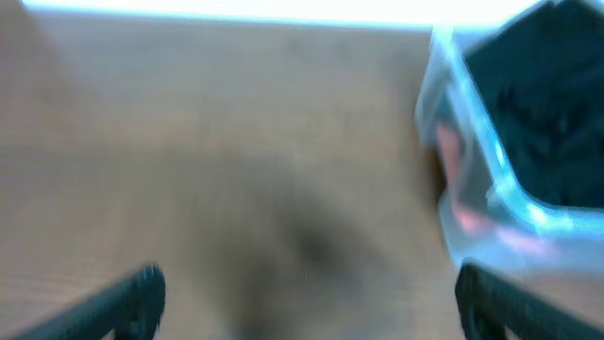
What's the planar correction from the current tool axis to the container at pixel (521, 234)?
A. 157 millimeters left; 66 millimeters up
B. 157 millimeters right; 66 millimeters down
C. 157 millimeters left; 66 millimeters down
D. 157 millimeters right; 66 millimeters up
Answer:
B.
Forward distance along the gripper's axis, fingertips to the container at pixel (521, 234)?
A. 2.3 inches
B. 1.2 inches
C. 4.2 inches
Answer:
C.
